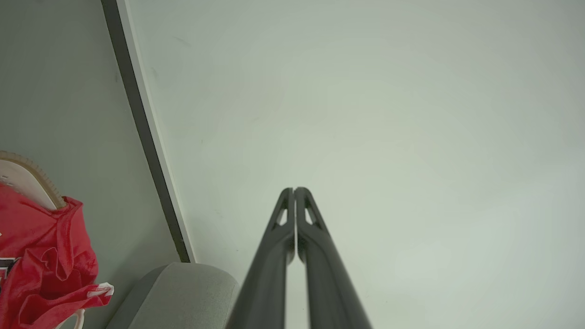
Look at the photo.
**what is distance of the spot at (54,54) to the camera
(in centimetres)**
It's roughly 45.3 cm from the lens.

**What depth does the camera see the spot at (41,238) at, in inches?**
Approximately 12.1 in.

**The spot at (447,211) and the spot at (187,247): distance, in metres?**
approx 1.032 m

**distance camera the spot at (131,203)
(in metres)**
Roughly 0.687 m.

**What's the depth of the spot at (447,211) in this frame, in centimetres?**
About 83.0 cm from the camera.

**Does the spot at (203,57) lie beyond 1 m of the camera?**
no

